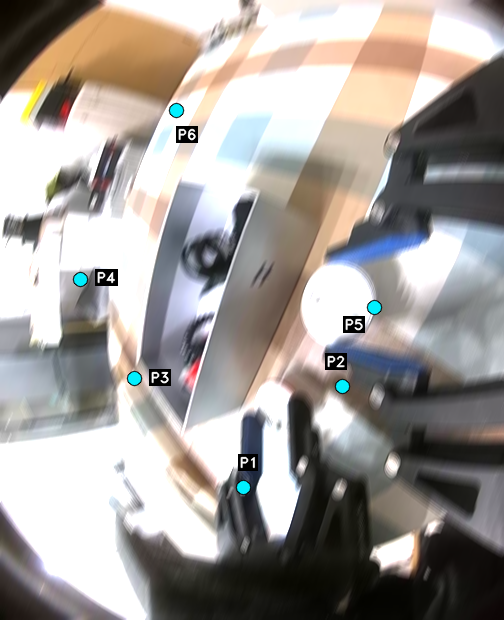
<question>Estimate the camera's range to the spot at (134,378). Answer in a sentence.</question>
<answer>It's about 37.5 cm away.</answer>
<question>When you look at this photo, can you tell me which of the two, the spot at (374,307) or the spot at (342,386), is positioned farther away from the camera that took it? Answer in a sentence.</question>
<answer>The spot at (342,386) is more distant.</answer>
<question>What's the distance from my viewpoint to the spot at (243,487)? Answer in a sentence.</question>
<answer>That's 13.4 cm.</answer>
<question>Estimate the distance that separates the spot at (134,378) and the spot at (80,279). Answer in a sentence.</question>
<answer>The distance is about 185.7 cm.</answer>
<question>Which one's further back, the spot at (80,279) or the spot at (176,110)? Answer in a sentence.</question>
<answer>The spot at (80,279) is the more distant one.</answer>
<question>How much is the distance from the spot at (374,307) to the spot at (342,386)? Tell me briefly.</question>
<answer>About 6.4 cm.</answer>
